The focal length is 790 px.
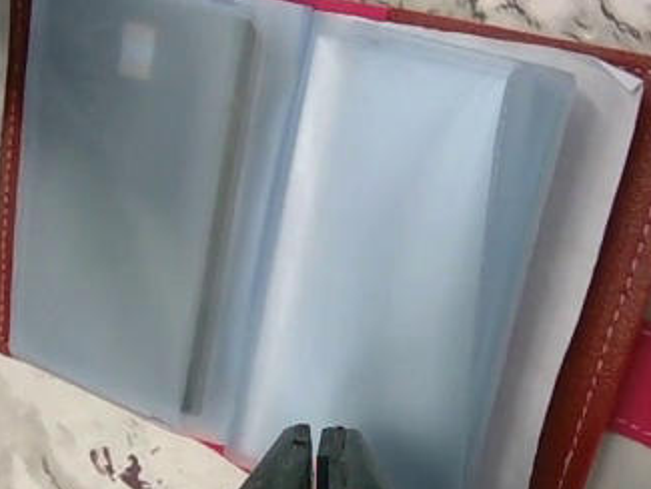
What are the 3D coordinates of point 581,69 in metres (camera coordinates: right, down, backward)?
(0.039, -0.026, -0.120)

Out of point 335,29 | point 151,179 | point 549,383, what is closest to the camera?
point 549,383

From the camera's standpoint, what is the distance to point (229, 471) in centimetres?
18.7

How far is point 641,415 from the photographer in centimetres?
13.3

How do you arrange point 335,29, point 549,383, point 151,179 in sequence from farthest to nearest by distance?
point 151,179
point 335,29
point 549,383

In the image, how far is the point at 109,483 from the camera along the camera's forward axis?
210 millimetres

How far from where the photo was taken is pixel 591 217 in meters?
0.124

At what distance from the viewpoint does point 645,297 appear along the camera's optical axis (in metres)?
0.127

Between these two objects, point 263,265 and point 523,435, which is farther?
point 263,265

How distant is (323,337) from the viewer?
15.3cm

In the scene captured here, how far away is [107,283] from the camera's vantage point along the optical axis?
0.181 m

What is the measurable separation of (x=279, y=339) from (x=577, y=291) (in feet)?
0.204

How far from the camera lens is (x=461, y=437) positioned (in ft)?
0.433

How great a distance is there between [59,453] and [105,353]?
0.054 m

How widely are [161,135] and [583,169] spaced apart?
8.8 centimetres

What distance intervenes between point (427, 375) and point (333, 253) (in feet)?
0.100

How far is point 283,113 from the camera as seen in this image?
0.157m

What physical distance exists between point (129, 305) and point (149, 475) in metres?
0.052

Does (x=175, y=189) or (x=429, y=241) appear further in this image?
(x=175, y=189)

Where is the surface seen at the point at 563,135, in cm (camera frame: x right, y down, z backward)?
(3.7, -1.7, -12.2)

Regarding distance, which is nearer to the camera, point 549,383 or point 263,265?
point 549,383

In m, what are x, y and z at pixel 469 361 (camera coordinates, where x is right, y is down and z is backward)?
(0.024, 0.020, -0.131)

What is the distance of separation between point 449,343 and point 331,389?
0.030m
